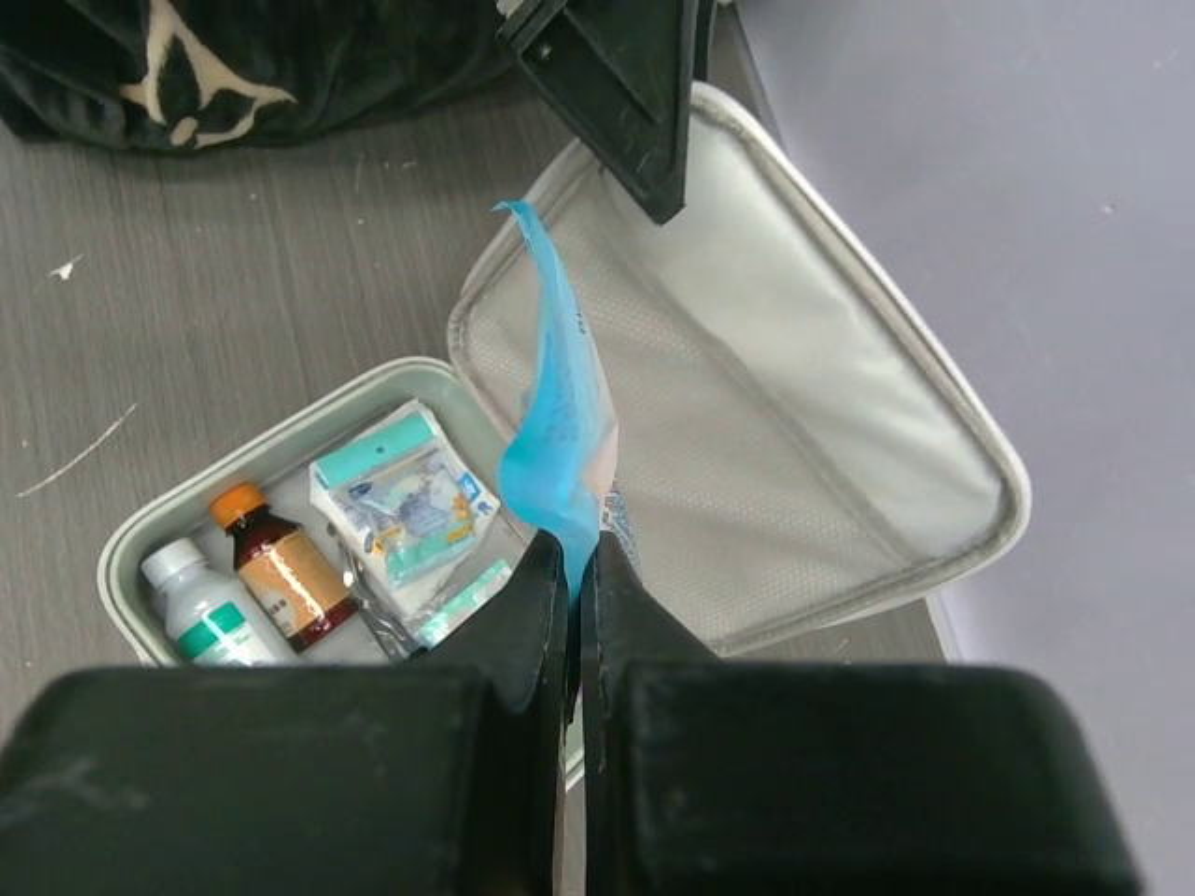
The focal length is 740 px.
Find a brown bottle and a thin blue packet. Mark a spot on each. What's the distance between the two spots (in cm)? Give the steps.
Brown bottle: pixel (295, 587), depth ≈ 41.2 cm
Thin blue packet: pixel (557, 465), depth ≈ 12.2 cm
Offset across the image ≈ 17.5 cm
Depth offset = 41.2 - 12.2 = 29.0 cm
Straight-line distance = √(offset across the image² + depth offset²) = √(17.5² + 29.0²) = 33.9 cm
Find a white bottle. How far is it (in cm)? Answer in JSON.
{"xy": [217, 626], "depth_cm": 38.9}
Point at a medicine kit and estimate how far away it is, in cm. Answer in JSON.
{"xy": [818, 475], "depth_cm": 33.2}
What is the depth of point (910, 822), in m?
0.03
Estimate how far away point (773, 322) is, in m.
0.31
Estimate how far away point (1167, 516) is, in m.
0.49
